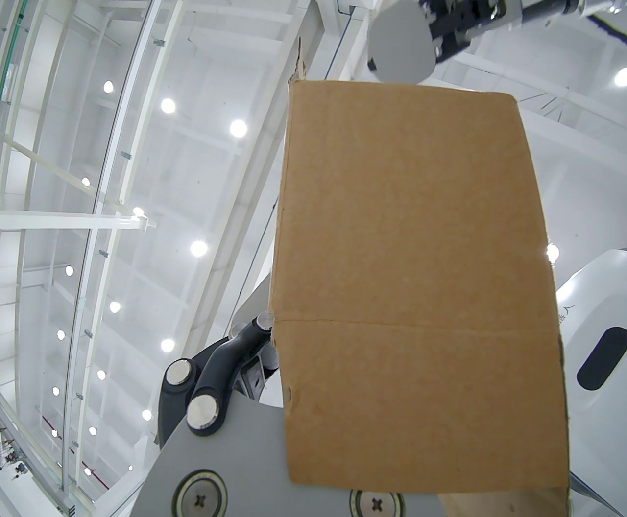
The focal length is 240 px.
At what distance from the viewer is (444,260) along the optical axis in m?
0.064

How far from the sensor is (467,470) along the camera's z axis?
4.9 cm

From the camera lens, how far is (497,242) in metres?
0.064

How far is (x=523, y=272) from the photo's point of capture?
0.061 m

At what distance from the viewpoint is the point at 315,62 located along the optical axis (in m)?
2.936

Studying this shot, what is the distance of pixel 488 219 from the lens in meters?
0.066

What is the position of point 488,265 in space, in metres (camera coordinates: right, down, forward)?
(0.054, 0.003, 0.063)

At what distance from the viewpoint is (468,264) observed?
2.49 inches

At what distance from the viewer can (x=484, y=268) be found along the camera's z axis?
0.063 meters

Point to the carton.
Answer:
[411, 274]

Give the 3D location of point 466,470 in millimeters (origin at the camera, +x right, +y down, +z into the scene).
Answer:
(40, 51, 49)
